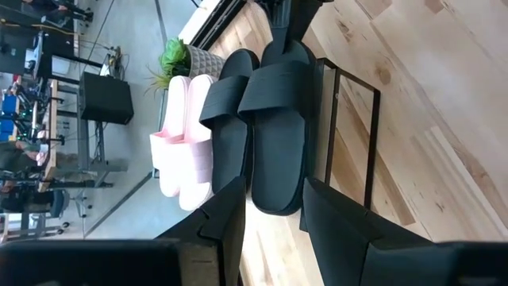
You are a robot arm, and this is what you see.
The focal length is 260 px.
Question: I need the distance from the fingertips to the black slide at (281, 102). Report lengths in centimetres. Return JSON.
Answer: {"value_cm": 18.7}

